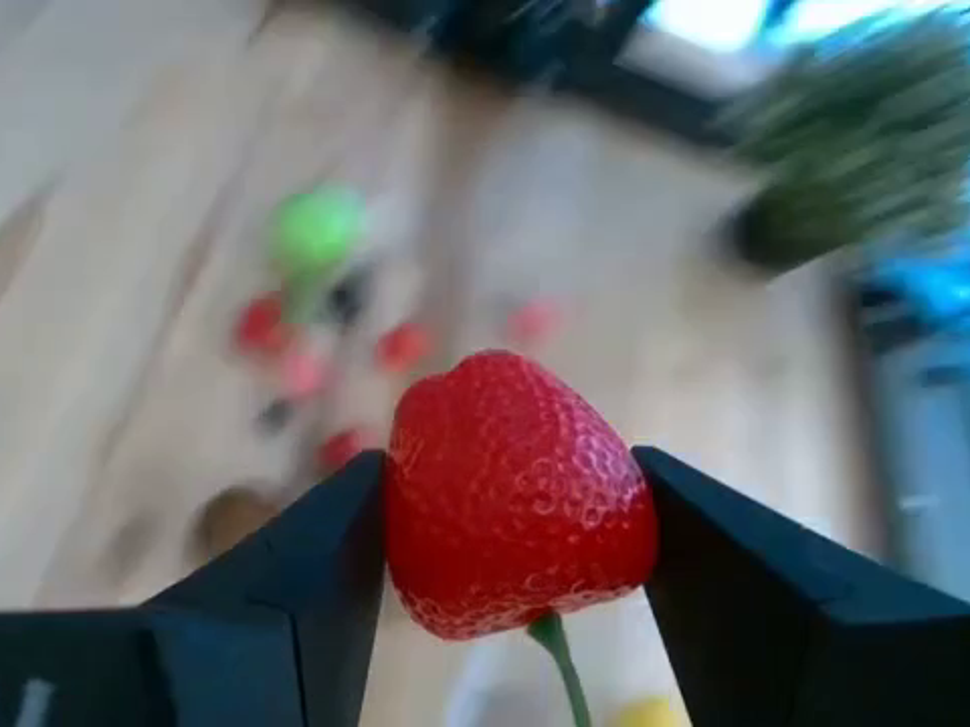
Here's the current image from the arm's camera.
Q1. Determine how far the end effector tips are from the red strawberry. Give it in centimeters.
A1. Roughly 2 centimeters

